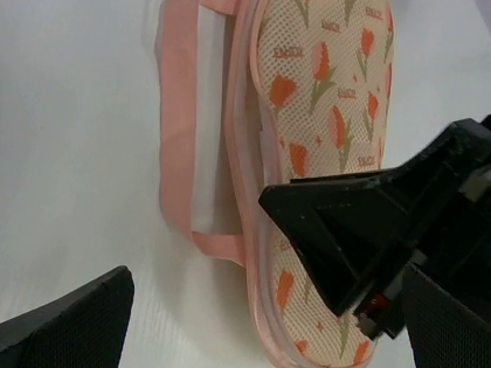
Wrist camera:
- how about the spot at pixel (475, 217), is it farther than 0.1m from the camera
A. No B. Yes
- B
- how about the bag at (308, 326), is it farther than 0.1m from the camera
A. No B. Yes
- B
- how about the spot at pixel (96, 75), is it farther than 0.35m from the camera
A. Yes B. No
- B
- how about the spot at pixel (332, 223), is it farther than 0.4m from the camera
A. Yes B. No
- B
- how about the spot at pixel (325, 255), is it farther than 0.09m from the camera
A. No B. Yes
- B
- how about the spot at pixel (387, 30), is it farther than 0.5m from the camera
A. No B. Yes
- A
